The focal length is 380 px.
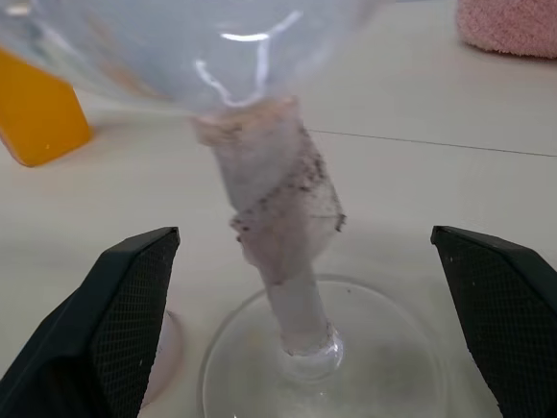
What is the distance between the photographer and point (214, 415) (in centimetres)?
10.1

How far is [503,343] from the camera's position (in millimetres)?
72

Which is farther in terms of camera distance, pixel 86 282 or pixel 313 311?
pixel 313 311

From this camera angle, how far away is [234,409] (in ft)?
0.333

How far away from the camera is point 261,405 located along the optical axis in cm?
10.1

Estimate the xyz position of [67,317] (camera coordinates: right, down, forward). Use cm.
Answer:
(-3.3, 1.7, 5.8)

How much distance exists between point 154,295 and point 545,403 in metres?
0.073

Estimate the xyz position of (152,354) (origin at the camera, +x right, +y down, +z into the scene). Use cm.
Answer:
(-2.6, 3.0, 7.8)

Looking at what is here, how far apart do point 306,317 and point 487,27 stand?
26.8cm

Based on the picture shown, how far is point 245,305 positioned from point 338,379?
0.038 meters

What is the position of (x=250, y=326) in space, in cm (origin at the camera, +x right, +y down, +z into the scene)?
(-0.9, 3.7, 12.0)

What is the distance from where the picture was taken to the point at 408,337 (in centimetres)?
10.9

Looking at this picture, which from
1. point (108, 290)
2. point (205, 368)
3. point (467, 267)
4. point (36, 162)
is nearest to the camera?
point (108, 290)

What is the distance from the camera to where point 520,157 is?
0.565 feet

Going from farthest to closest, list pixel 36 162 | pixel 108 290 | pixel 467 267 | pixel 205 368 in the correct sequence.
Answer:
pixel 36 162
pixel 205 368
pixel 467 267
pixel 108 290

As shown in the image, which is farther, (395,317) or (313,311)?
(395,317)

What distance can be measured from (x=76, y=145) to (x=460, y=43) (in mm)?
309

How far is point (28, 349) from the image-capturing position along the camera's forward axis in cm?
5.6

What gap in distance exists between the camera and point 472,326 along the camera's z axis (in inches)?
3.33

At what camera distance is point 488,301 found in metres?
0.077

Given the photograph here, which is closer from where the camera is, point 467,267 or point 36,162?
point 467,267

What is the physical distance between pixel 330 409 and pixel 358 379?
1.1cm

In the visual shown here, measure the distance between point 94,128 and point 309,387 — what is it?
0.271m
